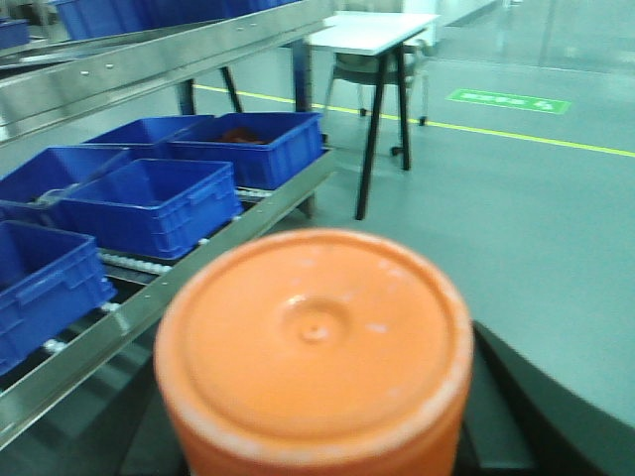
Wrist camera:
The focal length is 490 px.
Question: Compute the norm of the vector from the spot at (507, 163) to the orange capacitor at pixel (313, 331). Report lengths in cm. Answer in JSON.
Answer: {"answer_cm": 268.6}

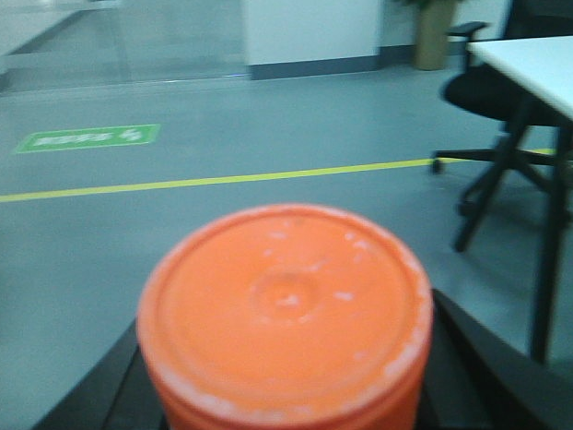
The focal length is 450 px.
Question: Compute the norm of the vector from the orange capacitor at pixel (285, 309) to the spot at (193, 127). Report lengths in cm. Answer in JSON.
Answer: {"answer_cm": 274.0}

